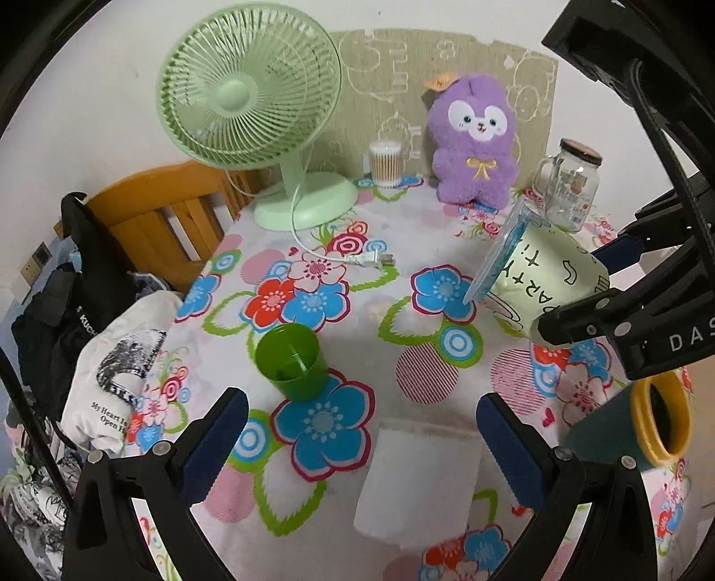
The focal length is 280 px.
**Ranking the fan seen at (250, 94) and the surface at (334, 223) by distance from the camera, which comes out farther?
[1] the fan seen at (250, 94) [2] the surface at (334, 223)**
2

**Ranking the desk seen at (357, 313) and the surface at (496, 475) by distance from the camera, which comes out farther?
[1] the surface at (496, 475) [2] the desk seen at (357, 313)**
2

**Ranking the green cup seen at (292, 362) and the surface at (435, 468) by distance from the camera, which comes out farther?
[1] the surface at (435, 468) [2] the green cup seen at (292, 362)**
2

